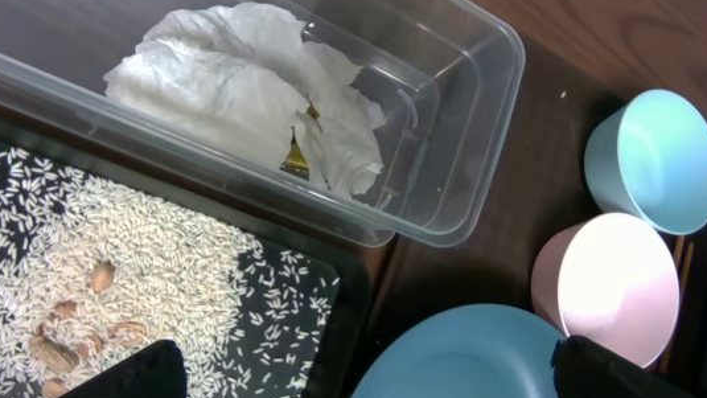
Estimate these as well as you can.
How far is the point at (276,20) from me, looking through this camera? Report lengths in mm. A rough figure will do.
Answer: 280 mm
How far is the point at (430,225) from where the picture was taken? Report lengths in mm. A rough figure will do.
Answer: 239 mm
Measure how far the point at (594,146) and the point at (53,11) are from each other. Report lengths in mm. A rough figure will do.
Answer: 409 mm
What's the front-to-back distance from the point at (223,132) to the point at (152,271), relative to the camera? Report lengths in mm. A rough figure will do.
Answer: 41 mm
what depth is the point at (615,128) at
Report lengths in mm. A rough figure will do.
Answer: 345 mm
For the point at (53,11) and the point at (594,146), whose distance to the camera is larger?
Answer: the point at (594,146)
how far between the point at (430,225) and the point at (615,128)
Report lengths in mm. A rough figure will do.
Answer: 214 mm
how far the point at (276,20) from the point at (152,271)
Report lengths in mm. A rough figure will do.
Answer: 176 mm
